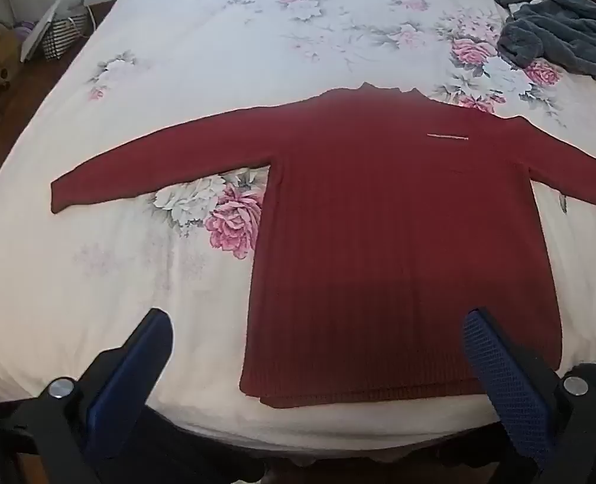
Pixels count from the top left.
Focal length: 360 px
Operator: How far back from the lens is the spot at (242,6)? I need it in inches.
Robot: 37.8
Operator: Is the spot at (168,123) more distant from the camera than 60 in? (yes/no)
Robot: No.
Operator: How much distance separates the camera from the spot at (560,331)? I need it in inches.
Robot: 17.6
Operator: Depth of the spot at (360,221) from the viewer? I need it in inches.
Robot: 21.6
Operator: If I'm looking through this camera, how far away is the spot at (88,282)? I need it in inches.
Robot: 19.2
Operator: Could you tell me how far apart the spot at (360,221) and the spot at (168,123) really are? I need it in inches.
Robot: 17.8
